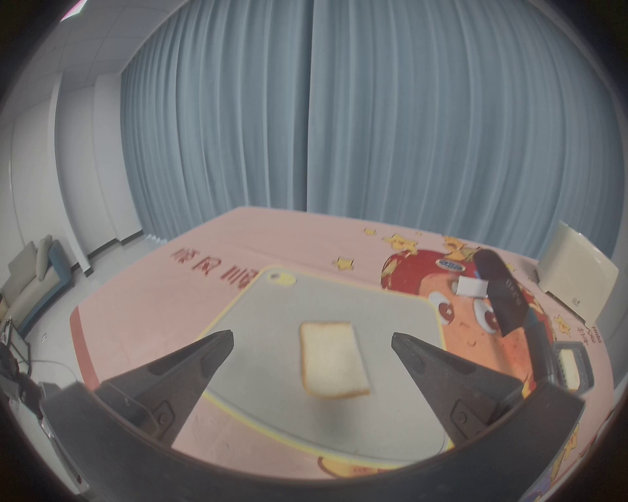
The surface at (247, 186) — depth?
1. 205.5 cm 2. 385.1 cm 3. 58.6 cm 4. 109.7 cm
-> 4.
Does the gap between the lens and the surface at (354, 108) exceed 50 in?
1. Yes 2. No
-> 2.
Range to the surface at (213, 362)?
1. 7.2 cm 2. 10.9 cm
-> 1.
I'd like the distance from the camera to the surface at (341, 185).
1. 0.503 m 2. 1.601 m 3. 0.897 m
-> 3.
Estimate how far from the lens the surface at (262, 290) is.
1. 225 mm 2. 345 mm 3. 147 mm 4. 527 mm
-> 1.
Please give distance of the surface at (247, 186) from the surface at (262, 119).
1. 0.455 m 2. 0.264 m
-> 1.
